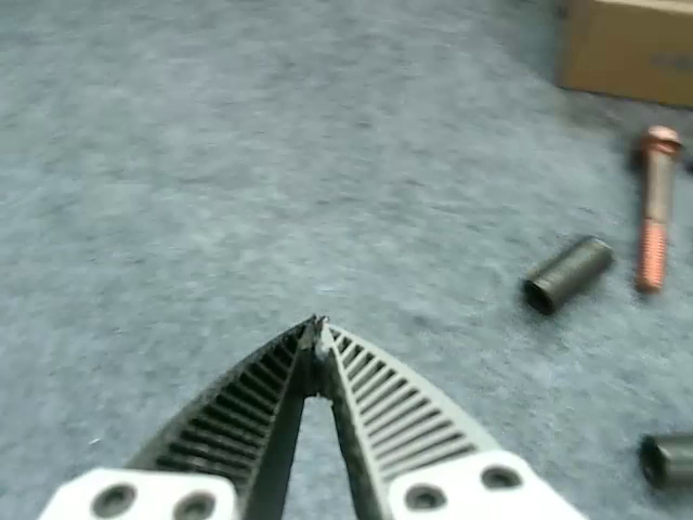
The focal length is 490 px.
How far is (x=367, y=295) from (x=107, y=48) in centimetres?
21.3

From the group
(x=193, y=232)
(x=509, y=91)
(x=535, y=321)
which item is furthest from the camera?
(x=509, y=91)

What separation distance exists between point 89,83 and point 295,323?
184 mm

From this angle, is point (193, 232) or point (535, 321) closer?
point (535, 321)

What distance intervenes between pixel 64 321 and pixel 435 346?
161 millimetres

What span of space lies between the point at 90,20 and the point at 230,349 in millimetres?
226

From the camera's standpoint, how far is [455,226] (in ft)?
0.723

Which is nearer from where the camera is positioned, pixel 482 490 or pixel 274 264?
pixel 482 490

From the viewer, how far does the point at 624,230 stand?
0.704 ft

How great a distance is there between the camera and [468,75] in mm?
256

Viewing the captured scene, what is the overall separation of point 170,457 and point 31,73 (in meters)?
0.282

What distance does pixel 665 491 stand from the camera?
17.3 centimetres

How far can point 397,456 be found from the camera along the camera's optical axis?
3.41 inches

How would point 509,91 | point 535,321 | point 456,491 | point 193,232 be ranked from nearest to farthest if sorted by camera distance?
point 456,491, point 535,321, point 193,232, point 509,91

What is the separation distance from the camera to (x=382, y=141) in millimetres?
243

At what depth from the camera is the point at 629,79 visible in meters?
0.232

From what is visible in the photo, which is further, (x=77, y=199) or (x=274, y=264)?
(x=77, y=199)

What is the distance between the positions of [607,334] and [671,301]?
0.031 metres

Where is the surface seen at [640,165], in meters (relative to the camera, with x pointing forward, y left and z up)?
(0.227, -0.137, 0.043)

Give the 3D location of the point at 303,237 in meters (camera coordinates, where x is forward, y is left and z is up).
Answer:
(0.224, 0.019, 0.010)

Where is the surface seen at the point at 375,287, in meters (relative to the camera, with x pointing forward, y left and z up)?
(0.211, -0.013, -0.012)

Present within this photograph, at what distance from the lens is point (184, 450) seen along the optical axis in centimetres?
8.6

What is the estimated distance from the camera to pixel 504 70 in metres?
0.255
